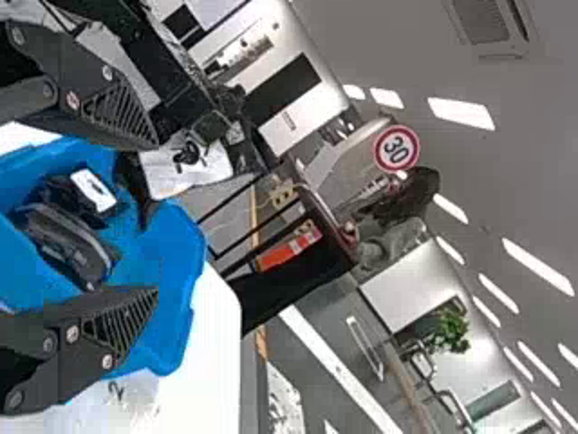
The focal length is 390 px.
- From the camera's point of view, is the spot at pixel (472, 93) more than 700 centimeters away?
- No
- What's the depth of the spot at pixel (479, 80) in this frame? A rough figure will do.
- 336 centimeters
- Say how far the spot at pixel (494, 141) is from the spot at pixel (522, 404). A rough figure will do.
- 488 centimeters
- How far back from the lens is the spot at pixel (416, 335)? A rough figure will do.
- 683 centimeters
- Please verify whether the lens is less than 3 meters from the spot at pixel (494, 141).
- No
